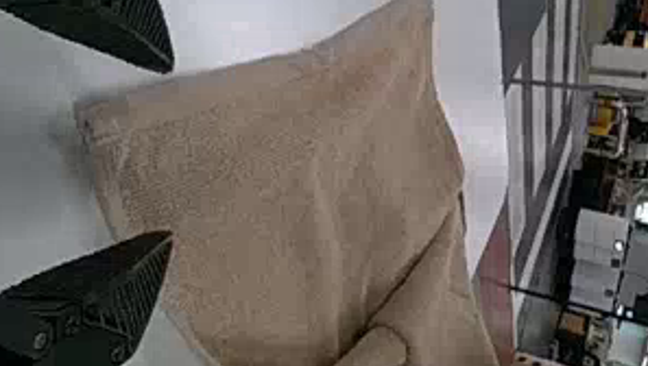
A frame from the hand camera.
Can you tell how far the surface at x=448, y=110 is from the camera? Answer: approximately 53 cm
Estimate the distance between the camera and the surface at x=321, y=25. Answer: approximately 32 cm
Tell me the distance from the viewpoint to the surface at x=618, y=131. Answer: approximately 800 cm
